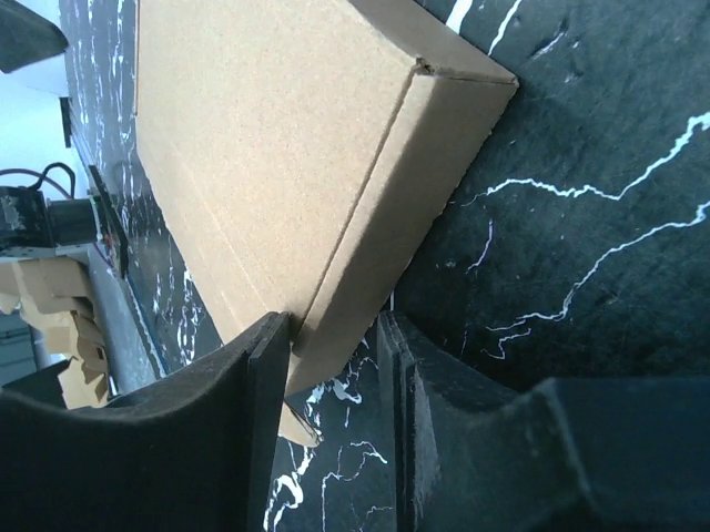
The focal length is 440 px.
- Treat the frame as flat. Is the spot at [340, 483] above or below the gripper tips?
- below
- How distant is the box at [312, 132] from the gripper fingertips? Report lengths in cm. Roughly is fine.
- 6 centimeters
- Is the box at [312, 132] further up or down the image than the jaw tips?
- up
